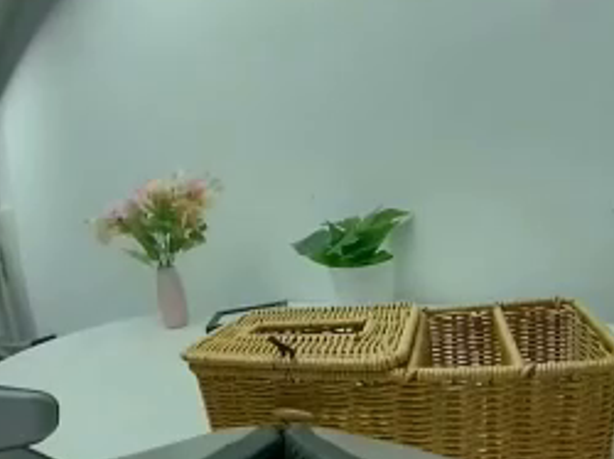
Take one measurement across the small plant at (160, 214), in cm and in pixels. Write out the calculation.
Real size ≈ 15.3 cm
Opposite edges: (140, 189), (188, 248)
Size in pixels = √((188 − 140)² + (248 − 189)²) = 76 px
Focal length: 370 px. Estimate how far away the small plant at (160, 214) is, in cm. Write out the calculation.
Distance from the camera = focal length × real size / size in pixels = 370 × 15.3 / 76 = 74.5 cm
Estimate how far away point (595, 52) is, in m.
0.411
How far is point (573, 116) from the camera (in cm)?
45.0
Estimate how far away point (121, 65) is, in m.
1.178
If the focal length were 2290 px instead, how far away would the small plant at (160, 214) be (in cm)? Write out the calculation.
Distance from the camera = focal length × real size / size in pixels = 2290 × 15.3 / 76 = 461.0 cm
